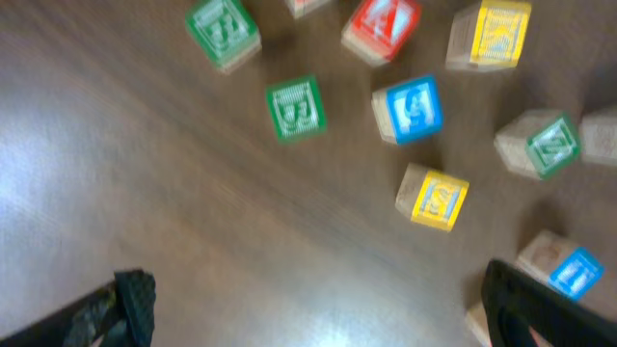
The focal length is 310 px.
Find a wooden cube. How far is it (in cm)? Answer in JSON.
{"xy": [536, 143], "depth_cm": 19.5}
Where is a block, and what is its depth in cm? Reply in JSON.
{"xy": [489, 25], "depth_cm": 17.8}
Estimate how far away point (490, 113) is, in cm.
22.1
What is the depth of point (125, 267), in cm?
22.6
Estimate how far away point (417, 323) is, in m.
0.25
